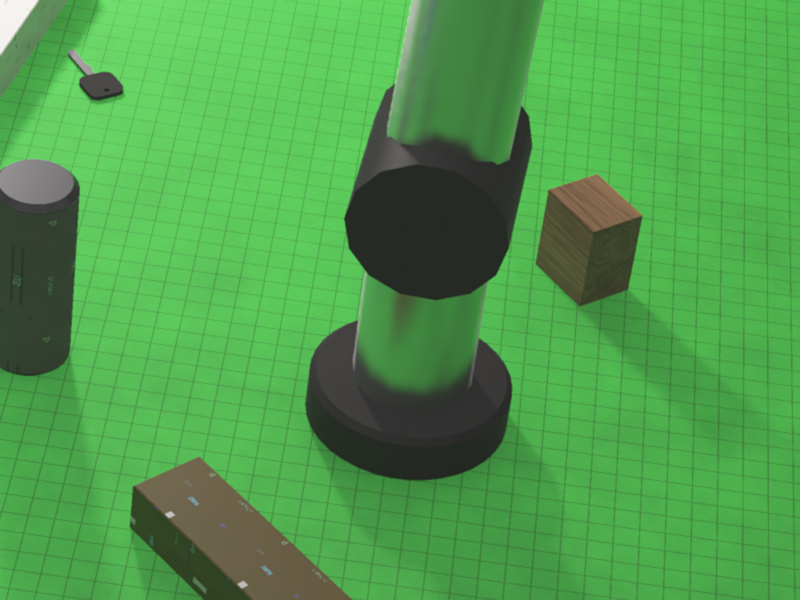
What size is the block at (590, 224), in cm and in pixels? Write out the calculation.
True size: about 8.4 cm
Edges: (576, 302), (600, 177)
Size in pixels = sqrt((600 - 576)^2 + (302 - 177)^2) = 127 px
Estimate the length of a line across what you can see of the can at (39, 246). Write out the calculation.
True size: about 13.9 cm
Edges: (39, 374), (40, 159)
Size in pixels = sqrt((40 - 39)^2 + (374 - 159)^2) = 215 px
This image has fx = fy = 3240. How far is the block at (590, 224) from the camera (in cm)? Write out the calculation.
Distance from the camera = focal length * true size / size in pixels = 3240 * 8.4 / 127 = 214.3 cm
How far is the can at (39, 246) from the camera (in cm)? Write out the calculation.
Distance from the camera = focal length * true size / size in pixels = 3240 * 13.9 / 215 = 209.5 cm
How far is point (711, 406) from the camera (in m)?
2.060
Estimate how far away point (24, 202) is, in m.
1.927
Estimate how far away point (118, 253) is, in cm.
211.5
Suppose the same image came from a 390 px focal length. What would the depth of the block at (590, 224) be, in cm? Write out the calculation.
Distance from the camera = focal length * true size / size in pixels = 390 * 8.4 / 127 = 25.8 cm
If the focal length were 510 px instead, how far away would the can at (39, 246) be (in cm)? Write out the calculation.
Distance from the camera = focal length * true size / size in pixels = 510 * 13.9 / 215 = 33.0 cm
